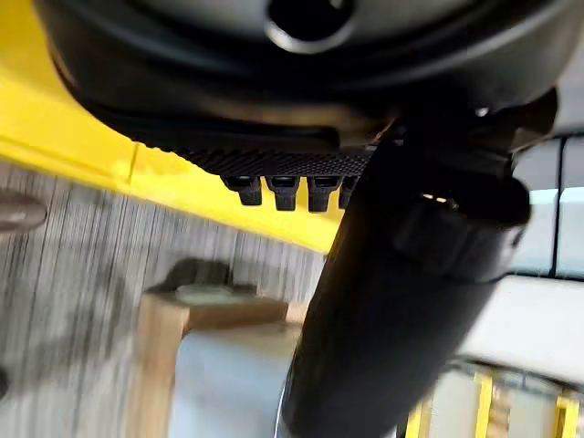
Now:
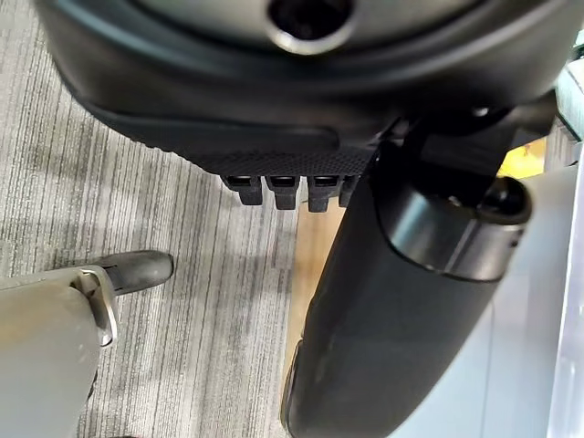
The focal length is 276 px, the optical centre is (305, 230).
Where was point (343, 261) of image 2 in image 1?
on the gripper
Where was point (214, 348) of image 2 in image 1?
out of view
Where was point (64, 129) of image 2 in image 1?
out of view
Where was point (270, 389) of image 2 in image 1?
out of view
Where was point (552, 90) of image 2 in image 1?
on the gripper
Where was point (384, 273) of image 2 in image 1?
on the gripper
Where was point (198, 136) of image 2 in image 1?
on the gripper
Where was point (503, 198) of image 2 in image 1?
on the gripper
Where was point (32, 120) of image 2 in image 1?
out of view
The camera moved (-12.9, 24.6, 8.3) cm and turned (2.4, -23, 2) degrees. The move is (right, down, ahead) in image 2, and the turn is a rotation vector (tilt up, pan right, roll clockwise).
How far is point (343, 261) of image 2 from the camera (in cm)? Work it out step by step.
In image 1: it moves with the camera, so can't triangulate
Depth: about 8.8 cm
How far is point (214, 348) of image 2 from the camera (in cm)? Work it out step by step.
In image 1: out of view, so can't triangulate
Depth: about 55.9 cm
